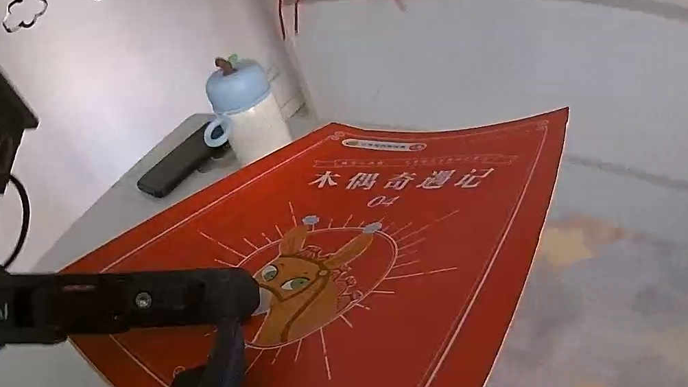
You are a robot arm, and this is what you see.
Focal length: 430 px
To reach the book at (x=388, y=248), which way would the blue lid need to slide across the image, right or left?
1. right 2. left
1. right
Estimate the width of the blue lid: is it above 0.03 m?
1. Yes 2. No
1. Yes
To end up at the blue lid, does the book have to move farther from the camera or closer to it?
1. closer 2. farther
2. farther
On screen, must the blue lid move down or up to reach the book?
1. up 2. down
2. down
